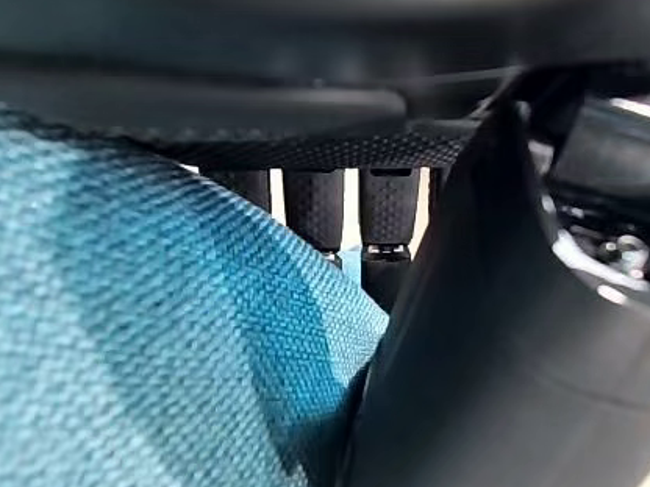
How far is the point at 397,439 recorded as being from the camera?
7.8 centimetres

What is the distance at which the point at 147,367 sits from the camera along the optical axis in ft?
0.25

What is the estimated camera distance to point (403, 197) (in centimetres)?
12.4

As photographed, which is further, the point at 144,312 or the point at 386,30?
the point at 144,312

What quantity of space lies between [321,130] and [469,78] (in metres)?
0.02

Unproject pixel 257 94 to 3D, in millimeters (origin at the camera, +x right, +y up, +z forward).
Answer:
(-9, 20, 62)

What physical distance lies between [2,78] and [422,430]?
2.94 inches

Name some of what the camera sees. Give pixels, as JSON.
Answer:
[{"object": "blue cushion", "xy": [38, 403]}]

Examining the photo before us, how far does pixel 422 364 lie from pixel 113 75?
5.8 centimetres

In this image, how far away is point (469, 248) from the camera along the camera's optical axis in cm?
6.3

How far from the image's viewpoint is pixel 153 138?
75mm

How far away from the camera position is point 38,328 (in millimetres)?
67

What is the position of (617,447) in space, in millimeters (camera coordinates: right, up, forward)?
(39, -27, 62)

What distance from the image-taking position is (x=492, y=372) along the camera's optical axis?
6.3 cm

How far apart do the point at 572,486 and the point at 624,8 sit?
63mm

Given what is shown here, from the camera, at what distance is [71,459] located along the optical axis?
68 millimetres
